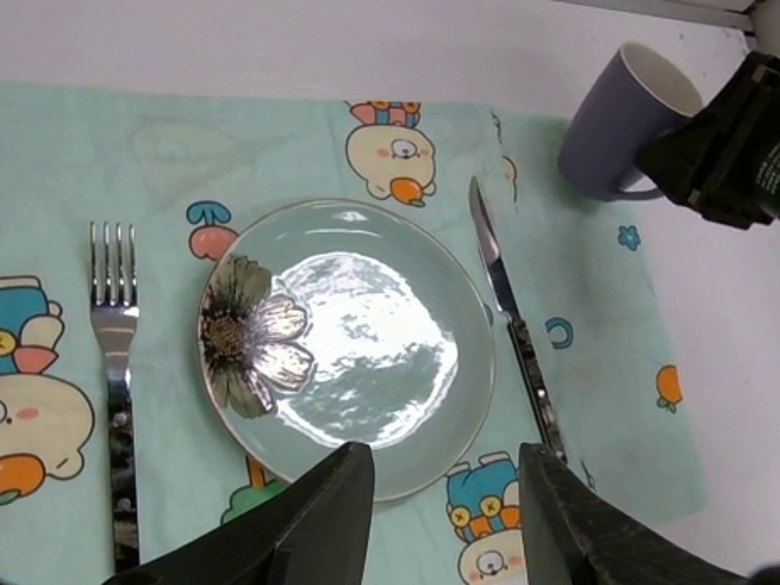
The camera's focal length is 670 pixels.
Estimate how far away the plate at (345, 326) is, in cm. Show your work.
Real span: about 20.5 cm
Edge pixels: (198, 315), (494, 377)
Span in pixels = sqrt((494 - 198)^2 + (377 - 315)^2) = 302 px
Distance = focal length * real span / span in pixels = 670 * 20.5 / 302 = 45.5 cm
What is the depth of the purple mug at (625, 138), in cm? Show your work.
Real span: about 11.7 cm
Edge pixels: (597, 198), (664, 58)
Span in pixels = sqrt((664 - 597)^2 + (198 - 58)^2) = 155 px
Distance = focal length * real span / span in pixels = 670 * 11.7 / 155 = 50.6 cm
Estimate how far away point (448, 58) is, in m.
0.541
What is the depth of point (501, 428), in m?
0.486
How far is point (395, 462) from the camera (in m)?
0.438
